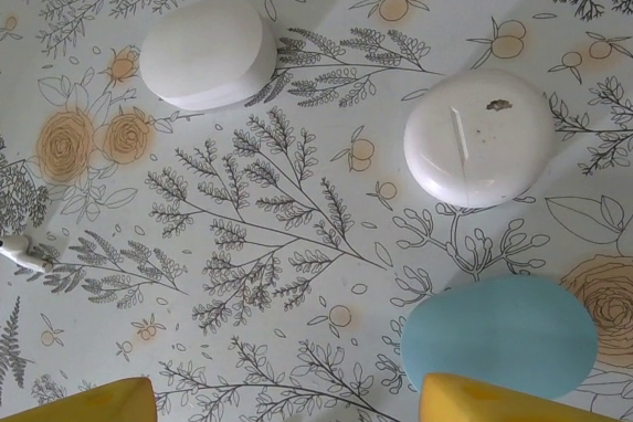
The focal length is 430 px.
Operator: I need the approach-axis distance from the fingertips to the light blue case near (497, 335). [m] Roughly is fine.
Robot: 0.04 metres
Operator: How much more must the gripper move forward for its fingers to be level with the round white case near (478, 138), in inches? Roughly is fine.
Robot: 3 inches
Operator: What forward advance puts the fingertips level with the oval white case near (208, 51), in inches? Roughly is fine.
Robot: 5 inches
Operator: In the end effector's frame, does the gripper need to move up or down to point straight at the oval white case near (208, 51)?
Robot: up
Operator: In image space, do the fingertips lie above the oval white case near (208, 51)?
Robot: no
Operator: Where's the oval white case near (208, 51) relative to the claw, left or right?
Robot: left
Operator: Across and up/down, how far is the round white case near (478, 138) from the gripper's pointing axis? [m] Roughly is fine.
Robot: right by 0.07 metres and up by 0.04 metres
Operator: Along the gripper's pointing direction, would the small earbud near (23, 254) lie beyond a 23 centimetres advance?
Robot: no
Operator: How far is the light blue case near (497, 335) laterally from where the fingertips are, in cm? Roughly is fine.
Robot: right by 7 centimetres
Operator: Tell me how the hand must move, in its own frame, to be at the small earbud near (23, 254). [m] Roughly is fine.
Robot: left by 0.14 metres, down by 0.04 metres and forward by 0.14 metres
